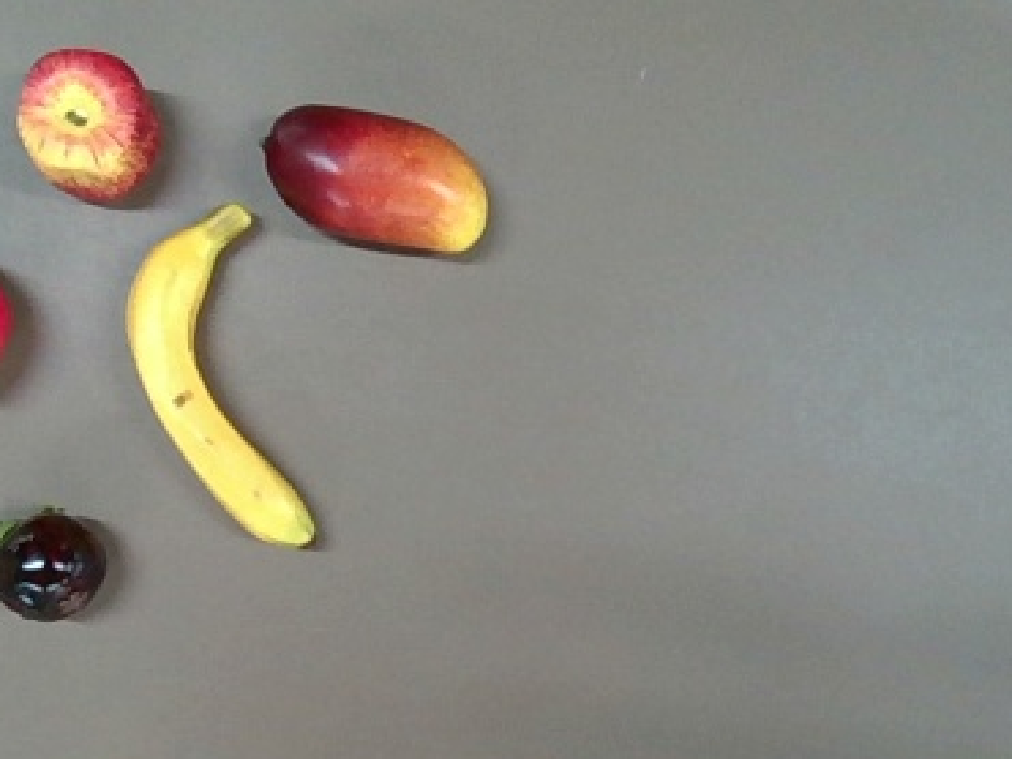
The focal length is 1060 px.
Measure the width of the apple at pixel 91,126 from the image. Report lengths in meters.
0.070 meters wide.
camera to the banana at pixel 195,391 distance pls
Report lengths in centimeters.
Somewhere near 57.0 centimeters.
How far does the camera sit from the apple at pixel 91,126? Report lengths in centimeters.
52.8 centimeters from the camera.
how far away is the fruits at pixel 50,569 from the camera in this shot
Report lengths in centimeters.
57.3 centimeters or so.
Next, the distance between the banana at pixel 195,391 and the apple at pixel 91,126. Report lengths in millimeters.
My estimate is 142 millimeters.
